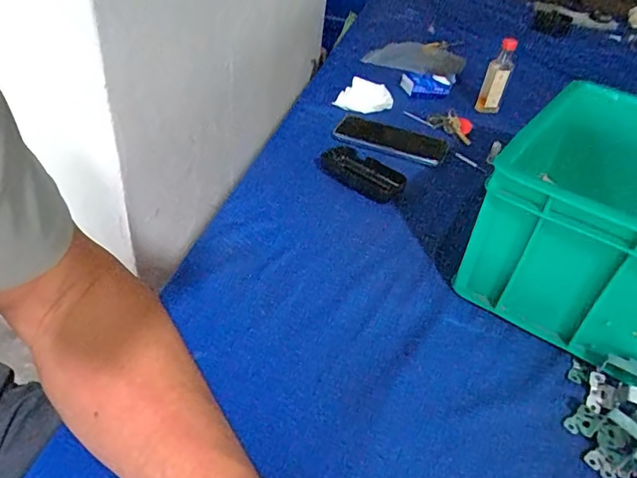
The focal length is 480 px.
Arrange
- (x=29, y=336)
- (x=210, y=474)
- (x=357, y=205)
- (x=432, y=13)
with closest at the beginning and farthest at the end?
(x=210, y=474), (x=29, y=336), (x=357, y=205), (x=432, y=13)

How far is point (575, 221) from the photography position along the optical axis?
0.368 m

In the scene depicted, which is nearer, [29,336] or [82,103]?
[29,336]

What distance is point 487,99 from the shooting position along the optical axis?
0.823 metres

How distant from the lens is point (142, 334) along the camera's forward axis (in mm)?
314

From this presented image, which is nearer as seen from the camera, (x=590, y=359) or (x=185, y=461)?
(x=185, y=461)

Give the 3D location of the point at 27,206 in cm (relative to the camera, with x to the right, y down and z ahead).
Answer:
(-16.5, -1.8, 27.2)

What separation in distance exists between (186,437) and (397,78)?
756 millimetres

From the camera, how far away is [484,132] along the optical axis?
0.744 metres

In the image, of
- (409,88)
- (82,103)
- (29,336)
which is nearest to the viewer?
(29,336)

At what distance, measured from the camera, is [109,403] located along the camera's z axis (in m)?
0.291

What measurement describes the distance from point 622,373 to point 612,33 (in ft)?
4.435

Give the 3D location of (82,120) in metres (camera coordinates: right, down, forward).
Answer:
(-0.377, -0.189, 0.766)

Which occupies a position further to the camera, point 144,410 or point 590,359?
point 590,359

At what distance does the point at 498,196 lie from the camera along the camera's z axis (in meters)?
0.400

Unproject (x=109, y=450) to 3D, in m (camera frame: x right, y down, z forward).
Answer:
(-0.126, 0.128, 0.289)

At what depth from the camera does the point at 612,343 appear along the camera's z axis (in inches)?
16.02

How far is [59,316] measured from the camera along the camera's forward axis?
1.039ft

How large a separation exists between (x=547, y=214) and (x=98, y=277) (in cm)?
34.0

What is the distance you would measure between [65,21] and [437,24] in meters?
0.990

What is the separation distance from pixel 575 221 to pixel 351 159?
308mm

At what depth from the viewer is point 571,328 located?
0.419 meters

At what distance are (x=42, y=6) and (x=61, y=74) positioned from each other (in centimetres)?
9.5
